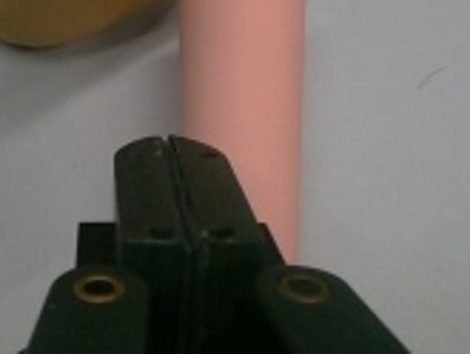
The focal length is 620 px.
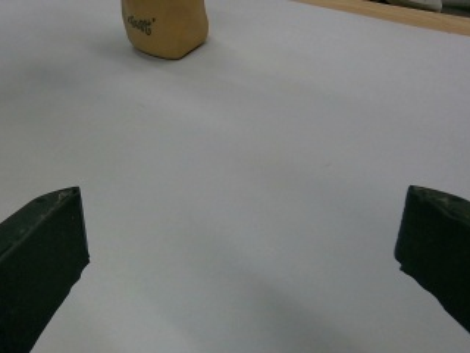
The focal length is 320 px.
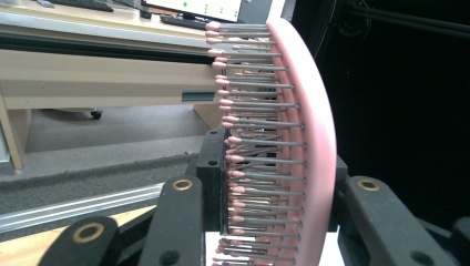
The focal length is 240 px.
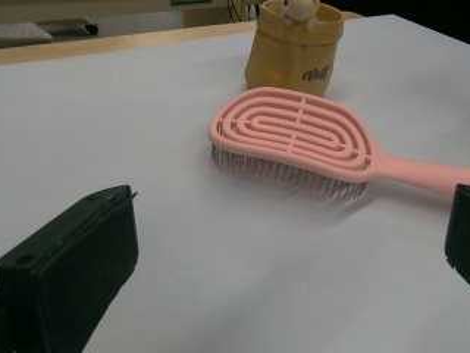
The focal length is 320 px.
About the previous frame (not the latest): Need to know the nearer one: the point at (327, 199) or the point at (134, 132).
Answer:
The closer one is the point at (327, 199).
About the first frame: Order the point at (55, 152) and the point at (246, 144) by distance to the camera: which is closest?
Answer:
That would be the point at (246, 144).
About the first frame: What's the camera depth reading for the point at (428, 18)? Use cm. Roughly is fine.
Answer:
About 19 cm from the camera.
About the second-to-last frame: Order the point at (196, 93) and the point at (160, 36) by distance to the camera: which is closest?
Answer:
Closer: the point at (160, 36)
